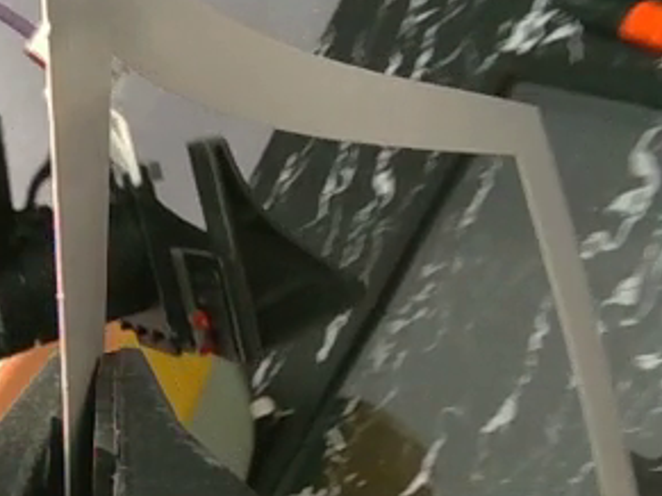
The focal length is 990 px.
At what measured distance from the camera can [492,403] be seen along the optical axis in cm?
67.9

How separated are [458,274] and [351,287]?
0.268 m

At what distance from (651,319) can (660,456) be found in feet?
0.272

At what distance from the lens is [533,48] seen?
781mm

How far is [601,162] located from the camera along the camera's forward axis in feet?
2.297

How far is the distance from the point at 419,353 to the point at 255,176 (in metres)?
0.299

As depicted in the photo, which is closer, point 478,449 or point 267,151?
point 478,449

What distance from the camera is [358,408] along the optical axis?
0.756 metres

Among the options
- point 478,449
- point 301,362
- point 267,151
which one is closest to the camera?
point 478,449

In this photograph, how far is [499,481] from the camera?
65.3cm

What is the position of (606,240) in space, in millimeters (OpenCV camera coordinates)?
(171, -5, 673)

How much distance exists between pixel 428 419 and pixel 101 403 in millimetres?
612

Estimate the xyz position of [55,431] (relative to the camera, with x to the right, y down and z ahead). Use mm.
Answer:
(-29, 19, 101)

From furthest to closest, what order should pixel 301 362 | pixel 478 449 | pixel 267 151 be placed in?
pixel 267 151 → pixel 301 362 → pixel 478 449

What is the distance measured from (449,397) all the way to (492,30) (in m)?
0.301

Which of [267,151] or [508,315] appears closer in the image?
[508,315]

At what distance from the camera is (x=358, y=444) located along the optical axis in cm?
74.1

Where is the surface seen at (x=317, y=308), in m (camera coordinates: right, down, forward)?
(-0.008, 0.028, 0.474)

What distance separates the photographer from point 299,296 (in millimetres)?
466

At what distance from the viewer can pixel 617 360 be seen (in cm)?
63.4

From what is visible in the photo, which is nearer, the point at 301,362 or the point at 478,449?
the point at 478,449

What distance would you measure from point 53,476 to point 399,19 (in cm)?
84.7

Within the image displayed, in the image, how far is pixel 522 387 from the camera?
0.671 meters
